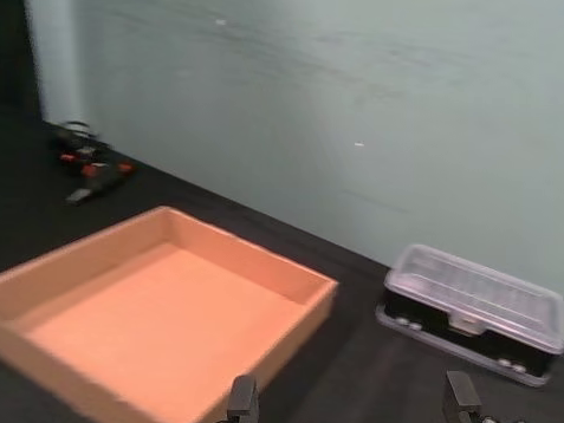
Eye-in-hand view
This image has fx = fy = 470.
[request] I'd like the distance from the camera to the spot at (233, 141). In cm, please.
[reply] 95.1 cm
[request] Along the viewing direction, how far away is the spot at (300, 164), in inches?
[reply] 34.5 in
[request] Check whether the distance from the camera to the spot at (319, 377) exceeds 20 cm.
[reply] yes
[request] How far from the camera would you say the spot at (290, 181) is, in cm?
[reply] 90.3 cm
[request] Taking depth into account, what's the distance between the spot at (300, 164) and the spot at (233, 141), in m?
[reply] 0.161 m
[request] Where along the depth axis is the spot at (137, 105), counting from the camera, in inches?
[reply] 42.2 in
